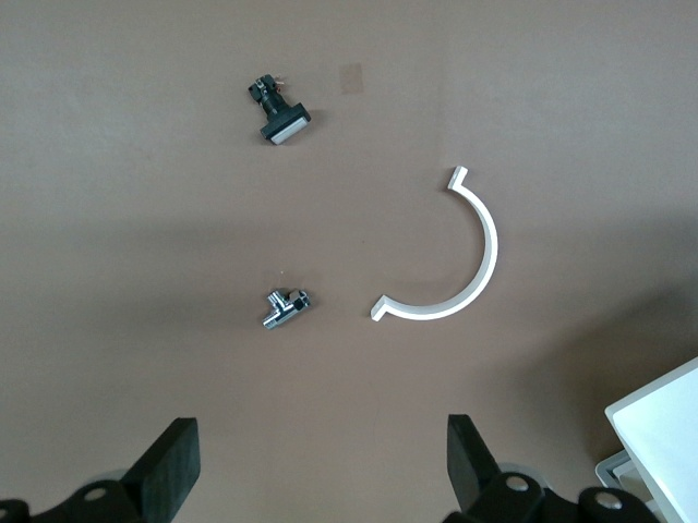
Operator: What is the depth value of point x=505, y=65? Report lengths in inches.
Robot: roughly 17.2 in
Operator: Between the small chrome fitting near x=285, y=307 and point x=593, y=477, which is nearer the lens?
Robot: the small chrome fitting near x=285, y=307
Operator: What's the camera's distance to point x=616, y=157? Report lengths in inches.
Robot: roughly 18.0 in
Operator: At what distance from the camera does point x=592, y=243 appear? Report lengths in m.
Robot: roughly 0.481 m
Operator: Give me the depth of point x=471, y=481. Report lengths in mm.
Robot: roughly 119 mm
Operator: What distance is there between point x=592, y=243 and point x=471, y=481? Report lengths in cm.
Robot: roughly 44.4 cm
